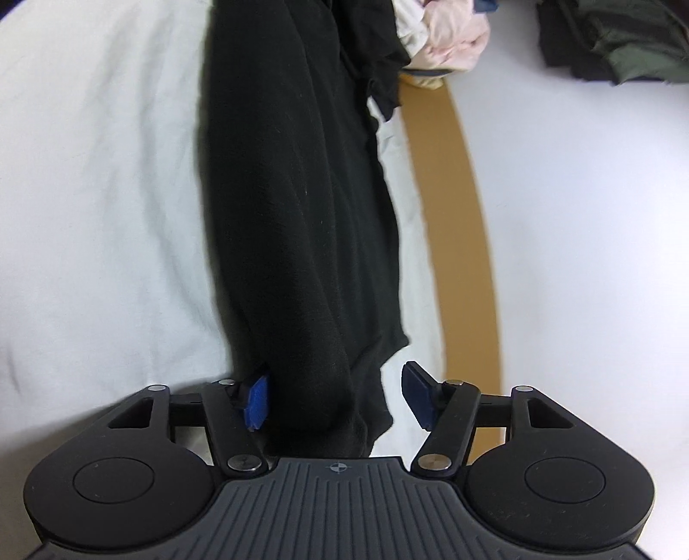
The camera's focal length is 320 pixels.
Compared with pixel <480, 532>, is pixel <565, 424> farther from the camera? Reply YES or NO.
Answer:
YES
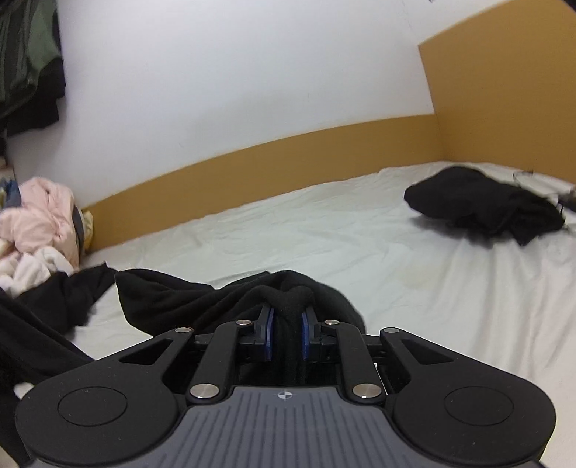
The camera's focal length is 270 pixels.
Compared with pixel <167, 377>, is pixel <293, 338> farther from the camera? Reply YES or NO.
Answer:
YES
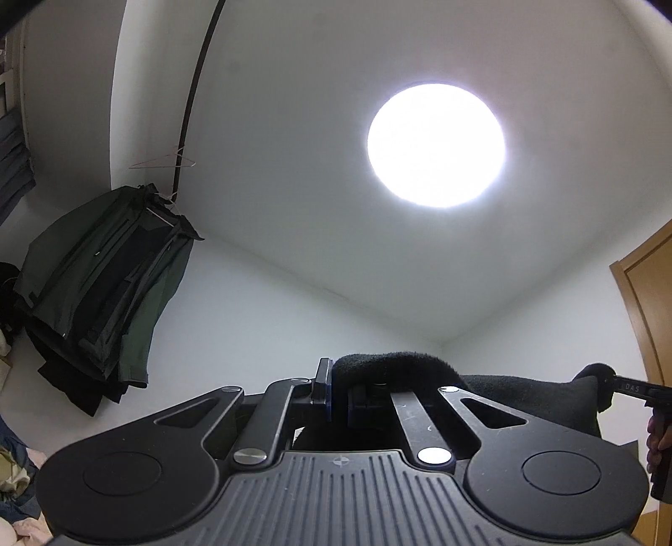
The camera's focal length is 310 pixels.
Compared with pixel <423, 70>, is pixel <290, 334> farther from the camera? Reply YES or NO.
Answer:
YES
